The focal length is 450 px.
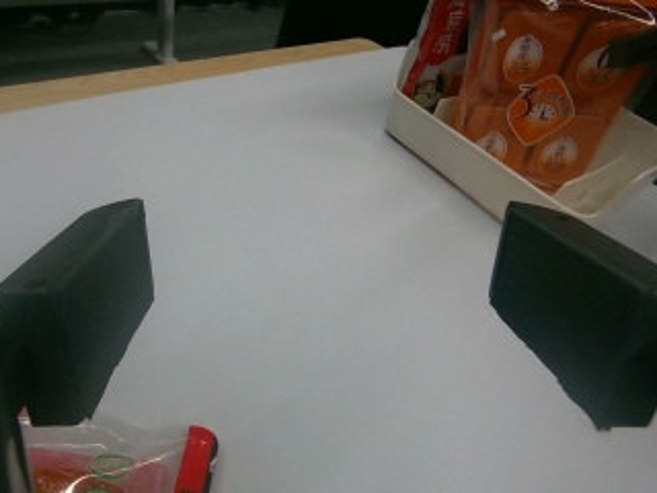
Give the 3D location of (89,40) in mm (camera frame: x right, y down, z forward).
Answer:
(-1011, -874, 1798)

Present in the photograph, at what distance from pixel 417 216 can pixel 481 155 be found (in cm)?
7.8

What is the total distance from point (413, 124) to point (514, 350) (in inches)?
9.20

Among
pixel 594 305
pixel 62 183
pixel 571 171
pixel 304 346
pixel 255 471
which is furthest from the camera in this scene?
pixel 571 171

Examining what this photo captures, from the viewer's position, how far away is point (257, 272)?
29.7 centimetres

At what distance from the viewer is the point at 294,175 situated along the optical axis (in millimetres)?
386

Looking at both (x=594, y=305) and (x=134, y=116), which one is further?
(x=134, y=116)

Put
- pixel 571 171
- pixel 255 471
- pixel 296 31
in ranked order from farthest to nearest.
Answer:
1. pixel 296 31
2. pixel 571 171
3. pixel 255 471

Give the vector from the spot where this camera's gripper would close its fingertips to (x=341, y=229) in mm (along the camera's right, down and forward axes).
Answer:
(14, -9, 244)

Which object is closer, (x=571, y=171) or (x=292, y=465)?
(x=292, y=465)

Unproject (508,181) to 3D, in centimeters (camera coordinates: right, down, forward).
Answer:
(15.1, -5.5, 38.9)

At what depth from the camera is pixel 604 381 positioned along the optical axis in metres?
0.078

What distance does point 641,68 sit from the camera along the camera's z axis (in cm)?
38.7

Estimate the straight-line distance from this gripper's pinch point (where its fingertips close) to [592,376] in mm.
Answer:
63

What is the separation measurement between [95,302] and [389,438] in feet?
0.671

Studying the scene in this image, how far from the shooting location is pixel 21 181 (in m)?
0.294

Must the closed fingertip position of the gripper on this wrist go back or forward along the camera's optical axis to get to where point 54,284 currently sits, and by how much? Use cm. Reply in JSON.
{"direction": "back", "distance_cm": 4.5}

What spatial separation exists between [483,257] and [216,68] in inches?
14.20

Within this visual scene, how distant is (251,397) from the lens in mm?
234

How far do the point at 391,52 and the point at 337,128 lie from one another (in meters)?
0.287

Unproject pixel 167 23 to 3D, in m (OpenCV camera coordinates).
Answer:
(-0.628, -0.867, 1.680)

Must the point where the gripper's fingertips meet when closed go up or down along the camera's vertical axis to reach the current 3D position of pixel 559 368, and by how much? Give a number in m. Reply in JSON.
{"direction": "down", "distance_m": 0.028}

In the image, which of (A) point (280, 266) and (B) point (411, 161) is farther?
(B) point (411, 161)

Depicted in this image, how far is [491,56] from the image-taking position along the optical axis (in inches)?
15.27

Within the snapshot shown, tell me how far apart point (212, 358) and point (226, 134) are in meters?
0.231

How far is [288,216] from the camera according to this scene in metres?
0.346

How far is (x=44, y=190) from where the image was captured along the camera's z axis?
0.970 feet
